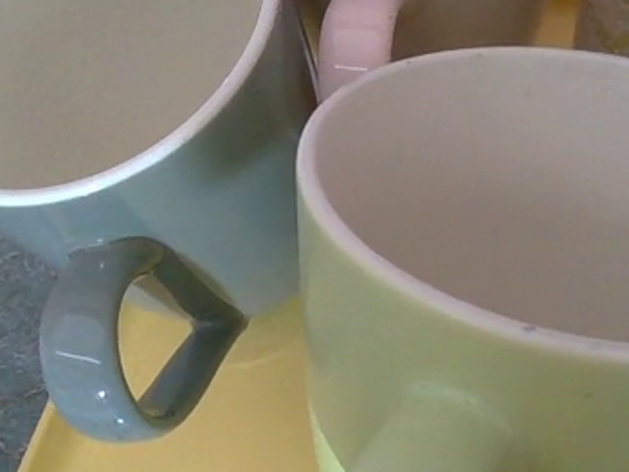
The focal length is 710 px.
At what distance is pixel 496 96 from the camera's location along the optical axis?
12.8 centimetres

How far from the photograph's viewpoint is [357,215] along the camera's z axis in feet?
0.388

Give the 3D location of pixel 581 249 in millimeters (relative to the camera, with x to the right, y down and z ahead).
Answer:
(50, 3, 128)

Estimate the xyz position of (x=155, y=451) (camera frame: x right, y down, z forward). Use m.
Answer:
(-0.045, 0.062, 0.202)

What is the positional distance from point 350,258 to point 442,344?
1.5cm

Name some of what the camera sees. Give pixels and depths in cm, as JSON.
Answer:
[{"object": "pale green mug", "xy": [597, 391], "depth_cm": 6.8}]

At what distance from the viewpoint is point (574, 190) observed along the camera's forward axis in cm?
12.8

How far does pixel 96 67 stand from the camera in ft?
0.572

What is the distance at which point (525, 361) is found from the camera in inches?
2.70

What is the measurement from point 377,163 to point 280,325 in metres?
0.099

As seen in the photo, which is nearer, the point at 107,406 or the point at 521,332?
the point at 521,332

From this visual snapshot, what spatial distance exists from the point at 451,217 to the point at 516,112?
0.073 ft

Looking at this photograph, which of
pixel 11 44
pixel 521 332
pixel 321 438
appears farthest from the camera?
pixel 11 44

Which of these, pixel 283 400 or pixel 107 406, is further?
pixel 283 400

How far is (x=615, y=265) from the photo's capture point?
0.124 metres

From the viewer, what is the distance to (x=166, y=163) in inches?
4.67

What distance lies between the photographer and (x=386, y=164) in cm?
12.2

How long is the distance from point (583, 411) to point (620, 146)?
0.068 m
